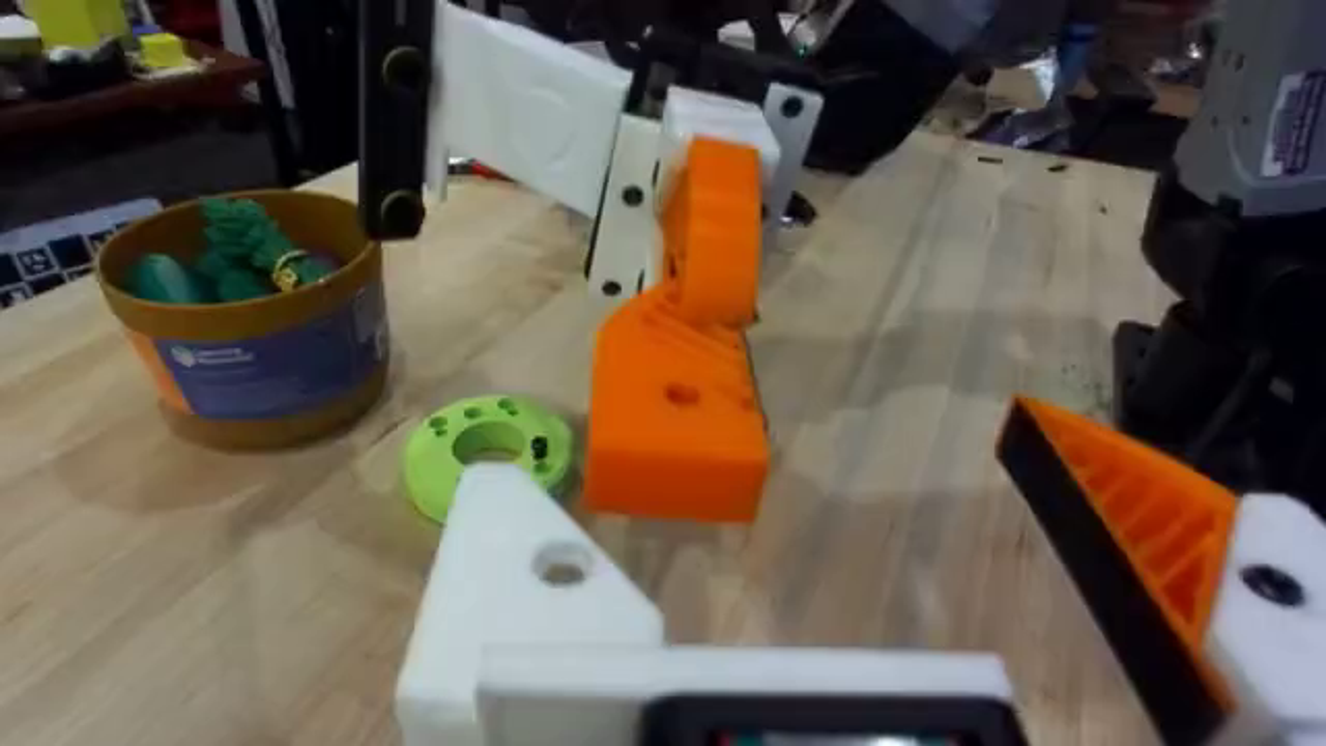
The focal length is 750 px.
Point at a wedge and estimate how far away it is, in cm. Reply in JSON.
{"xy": [674, 415], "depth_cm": 16.0}
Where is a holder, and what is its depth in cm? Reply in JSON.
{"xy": [434, 465], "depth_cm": 38.2}
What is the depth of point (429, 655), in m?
0.116
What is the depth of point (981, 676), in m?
0.104
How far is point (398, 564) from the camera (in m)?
0.356
